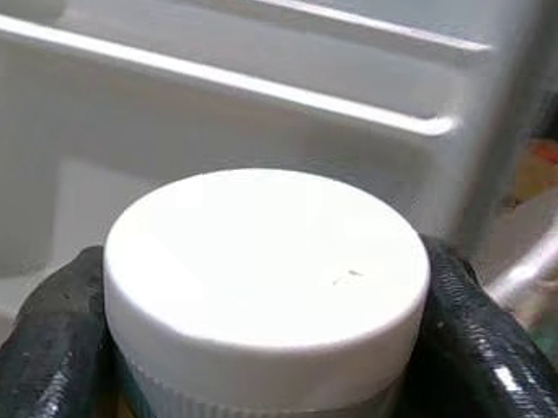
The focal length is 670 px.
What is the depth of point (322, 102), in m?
0.39
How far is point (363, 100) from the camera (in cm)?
38.0
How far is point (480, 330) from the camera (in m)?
0.07
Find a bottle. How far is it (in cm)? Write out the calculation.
Location: (265, 291)
Opposite edges: (119, 410), (389, 410)
Size in the image = 389 - 119 = 270 px
True size: about 3.0 cm
Depth = focal length * true size / size in the image = 670 * 3.0 / 270 = 7.4 cm
